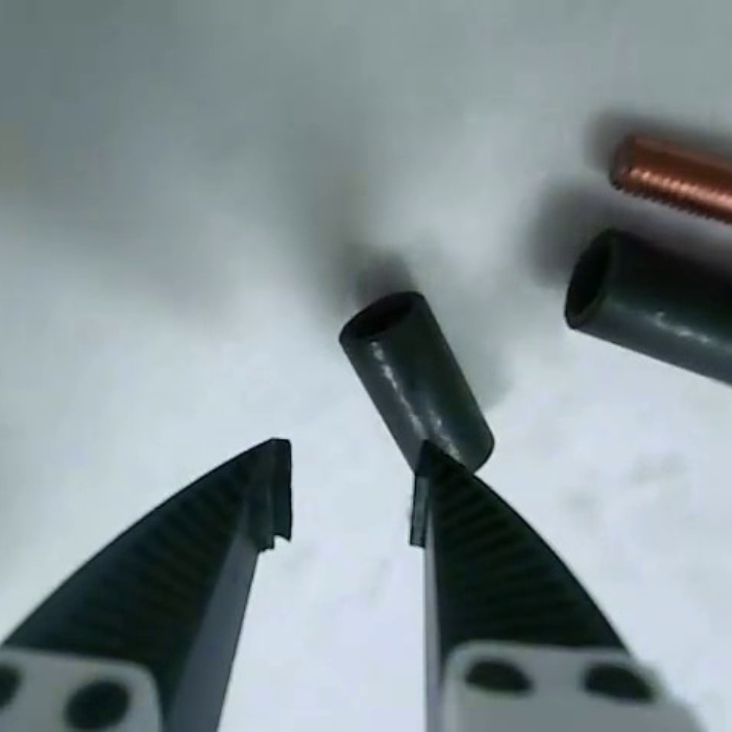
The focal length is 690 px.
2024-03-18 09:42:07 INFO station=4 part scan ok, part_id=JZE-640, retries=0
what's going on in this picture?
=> a gripper with two dark ribbed jaws is open over a pale surface, with a short dark tube by its right jaw and another dark tube and a copper-coloured threaded rod off to the right.
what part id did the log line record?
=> the part id recorded was JZE-640.
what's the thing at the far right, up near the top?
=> a copper-coloured threaded rod
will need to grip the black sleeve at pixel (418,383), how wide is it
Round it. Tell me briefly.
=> About 2 centimeters, judging by the image.
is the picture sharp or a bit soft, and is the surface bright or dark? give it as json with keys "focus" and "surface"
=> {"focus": "a bit soft", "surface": "bright"}
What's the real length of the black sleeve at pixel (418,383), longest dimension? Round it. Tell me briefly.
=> Somewhere around 3 centimeters.
